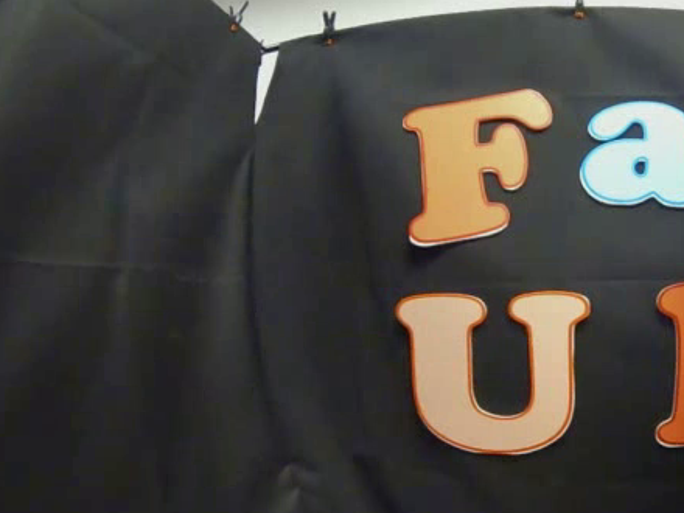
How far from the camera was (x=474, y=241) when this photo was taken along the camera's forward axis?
0.85 m

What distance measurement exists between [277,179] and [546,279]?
1.876 ft

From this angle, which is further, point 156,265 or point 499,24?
point 499,24

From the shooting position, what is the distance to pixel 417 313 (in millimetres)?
857

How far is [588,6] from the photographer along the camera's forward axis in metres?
0.86

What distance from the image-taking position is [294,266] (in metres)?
0.96

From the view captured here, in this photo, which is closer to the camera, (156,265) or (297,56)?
(156,265)

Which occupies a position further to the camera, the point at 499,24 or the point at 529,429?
the point at 499,24

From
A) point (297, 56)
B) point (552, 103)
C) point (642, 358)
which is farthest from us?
point (297, 56)

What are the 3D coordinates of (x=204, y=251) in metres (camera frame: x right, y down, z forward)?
(-0.253, -0.016, 0.878)

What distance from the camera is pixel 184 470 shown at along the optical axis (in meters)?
0.70

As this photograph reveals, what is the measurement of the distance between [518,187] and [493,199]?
51 millimetres

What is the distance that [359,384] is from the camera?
911 millimetres

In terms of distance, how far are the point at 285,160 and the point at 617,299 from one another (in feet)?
2.32

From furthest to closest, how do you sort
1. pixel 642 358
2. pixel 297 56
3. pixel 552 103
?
pixel 297 56 → pixel 552 103 → pixel 642 358

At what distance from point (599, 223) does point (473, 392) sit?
39.8 centimetres

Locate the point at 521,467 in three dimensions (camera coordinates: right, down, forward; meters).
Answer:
(0.282, 0.413, 0.743)

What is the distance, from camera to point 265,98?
3.477 ft

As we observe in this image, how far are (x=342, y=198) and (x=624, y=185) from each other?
0.53 metres

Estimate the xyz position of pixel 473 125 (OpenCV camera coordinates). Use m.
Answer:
(0.230, -0.284, 0.892)

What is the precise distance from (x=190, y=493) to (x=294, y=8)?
1255 millimetres

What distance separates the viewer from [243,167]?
1010 millimetres

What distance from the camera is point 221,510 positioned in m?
0.73
